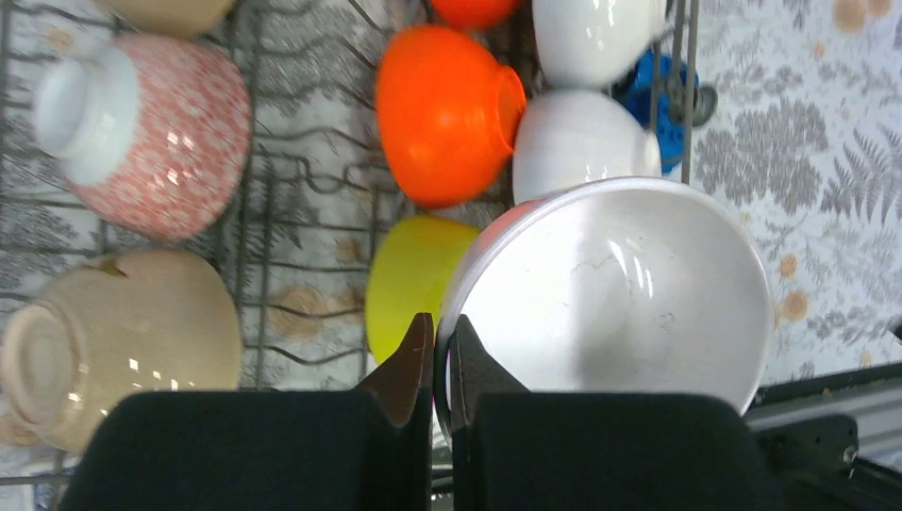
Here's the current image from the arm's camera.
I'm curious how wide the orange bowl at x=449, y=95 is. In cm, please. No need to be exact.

Approx. 8 cm.

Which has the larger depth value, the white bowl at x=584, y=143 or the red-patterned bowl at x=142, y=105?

The white bowl.

